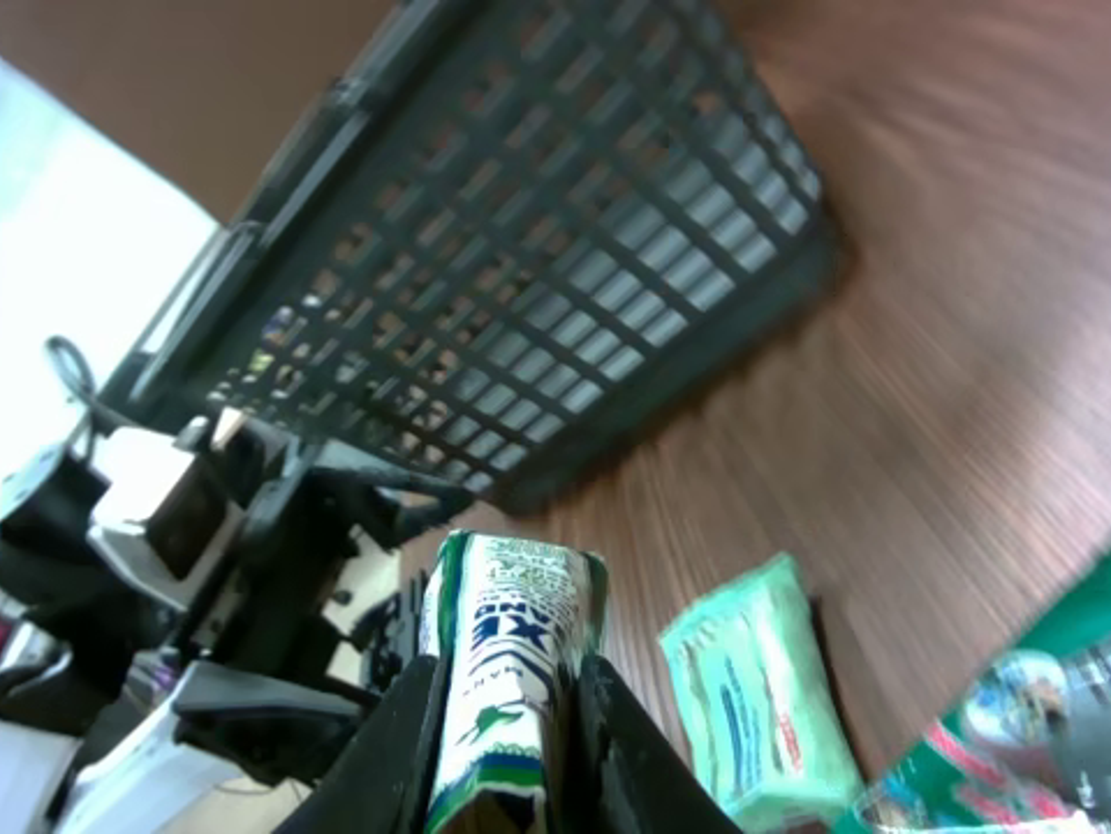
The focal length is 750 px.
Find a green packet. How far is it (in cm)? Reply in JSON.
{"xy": [769, 751], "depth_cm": 28.7}
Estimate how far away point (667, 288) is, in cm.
44.7
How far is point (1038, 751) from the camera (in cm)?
22.9
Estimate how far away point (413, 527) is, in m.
0.371
